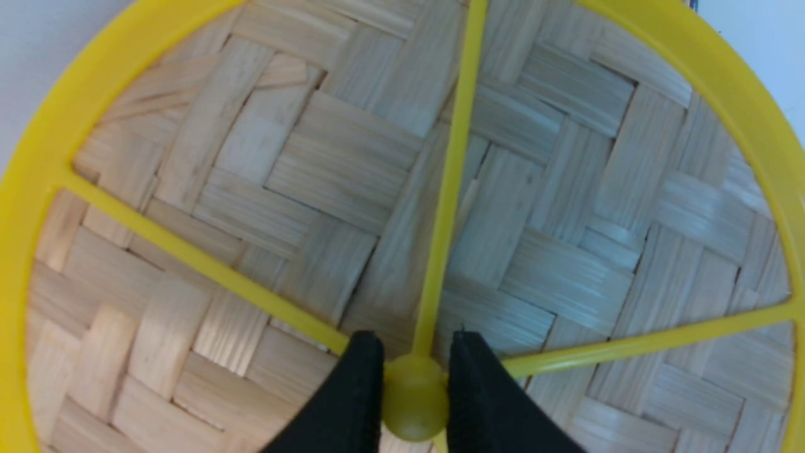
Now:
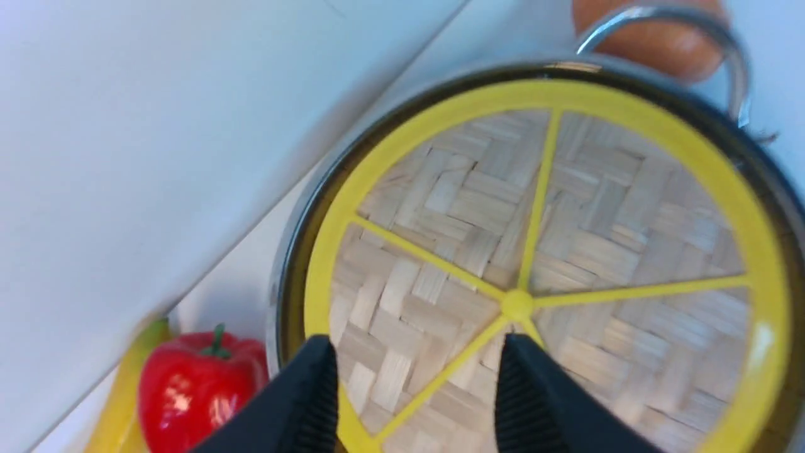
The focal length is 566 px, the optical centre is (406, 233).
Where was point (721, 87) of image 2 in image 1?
out of view
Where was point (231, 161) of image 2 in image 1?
out of view
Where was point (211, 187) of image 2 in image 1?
out of view
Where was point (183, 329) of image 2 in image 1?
out of view
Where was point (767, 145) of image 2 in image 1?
hidden
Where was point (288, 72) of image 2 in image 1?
out of view
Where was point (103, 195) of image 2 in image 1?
out of view
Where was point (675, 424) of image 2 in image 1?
out of view
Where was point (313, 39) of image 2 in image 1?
out of view
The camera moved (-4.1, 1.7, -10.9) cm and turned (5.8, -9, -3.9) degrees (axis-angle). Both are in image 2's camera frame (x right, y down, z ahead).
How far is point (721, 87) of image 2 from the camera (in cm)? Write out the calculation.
Match in image 1: out of view, so can't triangulate
Depth by eye ≈ 32.7 cm
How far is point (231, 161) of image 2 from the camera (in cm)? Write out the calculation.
Match in image 1: out of view, so can't triangulate
Depth by eye ≈ 31.3 cm
